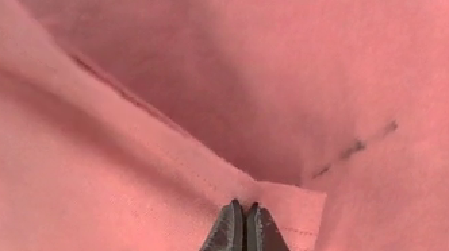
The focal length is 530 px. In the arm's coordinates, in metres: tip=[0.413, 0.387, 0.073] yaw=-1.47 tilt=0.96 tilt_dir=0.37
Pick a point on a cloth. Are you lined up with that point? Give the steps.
Cloth: at (400, 37)
Going straight down, the gripper lands at: (298, 207)
Error right in the picture ≈ 0.039 m
Error up in the picture ≈ 0.060 m
Picture right, in the arm's axes = (cos(yaw), sin(yaw)) = (cos(-1.47), sin(-1.47)) = (0.101, -0.995)
Picture up, in the arm's axes = (-sin(yaw), cos(yaw)) = (0.995, 0.101)
Move = error right × picture right + error up × picture up = 0.039 × (0.101, -0.995) + 0.060 × (0.995, 0.101) = (0.064, -0.033) m
Goal = tip + move = (0.413, 0.387) + (0.064, -0.033) = (0.477, 0.354) m
Length of the move = √(0.064² + (-0.033)²) = 0.072 m
Lined up (within 0.02 m)? 0.072 ≥ 0.02, so no
